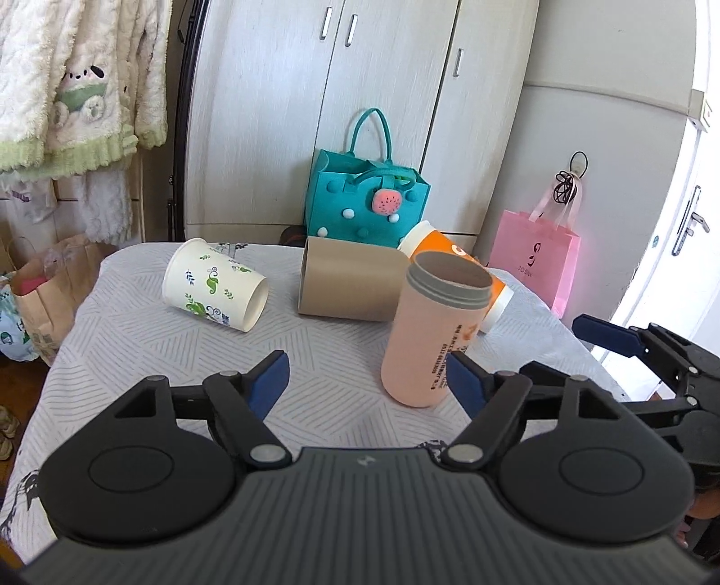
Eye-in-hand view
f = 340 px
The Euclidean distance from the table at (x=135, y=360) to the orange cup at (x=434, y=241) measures thirty-two centimetres.
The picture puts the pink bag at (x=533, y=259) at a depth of ninety-two centimetres.
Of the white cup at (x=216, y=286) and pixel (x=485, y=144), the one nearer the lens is the white cup at (x=216, y=286).
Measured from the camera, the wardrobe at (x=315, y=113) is eighty-two centimetres away.
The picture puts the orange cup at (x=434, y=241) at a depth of thirty-seven centimetres.
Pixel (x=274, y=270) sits thirty-eight centimetres from the camera.
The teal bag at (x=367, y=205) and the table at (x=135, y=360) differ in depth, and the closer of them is the table.
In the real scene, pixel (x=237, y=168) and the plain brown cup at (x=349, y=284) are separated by sixty-nine centimetres, point to point.
